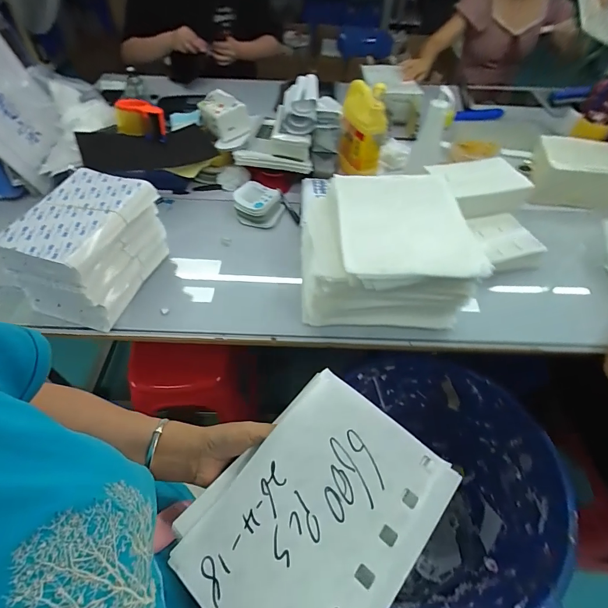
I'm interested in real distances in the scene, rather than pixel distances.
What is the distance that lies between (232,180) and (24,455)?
2.562 ft

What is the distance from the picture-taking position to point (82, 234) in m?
0.573

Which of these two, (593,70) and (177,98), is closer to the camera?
(177,98)

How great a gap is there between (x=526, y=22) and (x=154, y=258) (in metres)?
1.724

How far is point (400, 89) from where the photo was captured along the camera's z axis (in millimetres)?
1144

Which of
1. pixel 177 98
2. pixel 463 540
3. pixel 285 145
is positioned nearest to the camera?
pixel 285 145

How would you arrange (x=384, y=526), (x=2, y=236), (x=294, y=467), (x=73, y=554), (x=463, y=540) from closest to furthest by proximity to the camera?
(x=73, y=554) → (x=384, y=526) → (x=294, y=467) → (x=2, y=236) → (x=463, y=540)

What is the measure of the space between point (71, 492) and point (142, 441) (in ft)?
0.495

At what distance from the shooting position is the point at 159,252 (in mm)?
729

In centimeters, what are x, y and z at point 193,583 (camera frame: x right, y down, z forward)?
(-9.8, 24.7, 31.6)

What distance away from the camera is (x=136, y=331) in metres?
0.670

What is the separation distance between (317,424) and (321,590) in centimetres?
13.9

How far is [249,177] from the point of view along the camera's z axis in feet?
2.923

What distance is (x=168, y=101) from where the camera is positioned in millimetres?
1118

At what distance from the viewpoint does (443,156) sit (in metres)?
1.009

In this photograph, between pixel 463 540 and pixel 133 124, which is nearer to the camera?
pixel 133 124

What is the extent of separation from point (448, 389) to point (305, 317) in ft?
1.486

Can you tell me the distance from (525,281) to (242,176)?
131.5 cm

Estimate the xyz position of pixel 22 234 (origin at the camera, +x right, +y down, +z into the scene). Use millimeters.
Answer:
(-444, -110, 564)

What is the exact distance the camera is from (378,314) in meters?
0.662

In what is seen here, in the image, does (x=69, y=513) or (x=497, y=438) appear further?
(x=497, y=438)

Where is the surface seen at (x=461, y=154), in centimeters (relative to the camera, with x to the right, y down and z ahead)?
(42.7, -40.5, 97.0)

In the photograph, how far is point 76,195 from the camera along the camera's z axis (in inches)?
24.70
